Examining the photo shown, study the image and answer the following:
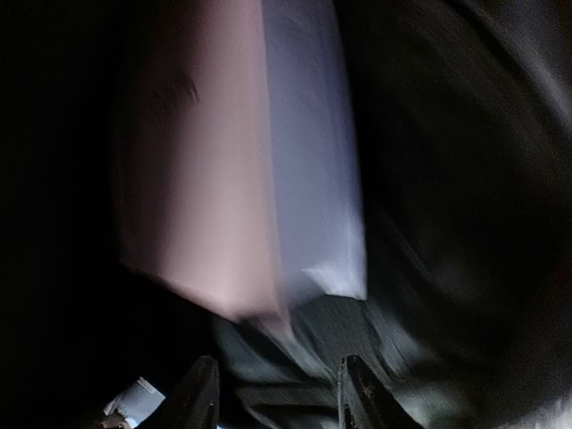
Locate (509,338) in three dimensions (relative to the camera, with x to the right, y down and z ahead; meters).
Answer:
(0.137, 0.073, 0.135)

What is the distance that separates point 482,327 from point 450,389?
0.169ft

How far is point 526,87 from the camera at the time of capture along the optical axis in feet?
0.377

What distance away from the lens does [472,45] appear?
12.8 centimetres

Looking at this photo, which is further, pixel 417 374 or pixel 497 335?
pixel 417 374

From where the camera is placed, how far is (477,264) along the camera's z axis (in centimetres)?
14.6

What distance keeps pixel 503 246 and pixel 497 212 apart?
0.063 ft

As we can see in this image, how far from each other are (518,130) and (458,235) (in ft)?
0.221

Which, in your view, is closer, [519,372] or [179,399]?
[179,399]

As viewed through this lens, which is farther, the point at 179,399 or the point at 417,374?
the point at 417,374

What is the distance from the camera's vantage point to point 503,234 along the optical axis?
0.135 m

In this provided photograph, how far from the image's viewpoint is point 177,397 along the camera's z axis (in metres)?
0.067

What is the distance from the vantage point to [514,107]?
0.122 metres

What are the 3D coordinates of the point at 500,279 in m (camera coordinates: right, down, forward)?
(0.125, 0.036, 0.138)

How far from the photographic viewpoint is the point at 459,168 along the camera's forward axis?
146 mm

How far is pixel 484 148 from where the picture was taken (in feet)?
0.445

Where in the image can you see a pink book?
(197, 179)

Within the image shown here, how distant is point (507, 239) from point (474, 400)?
4.37 inches
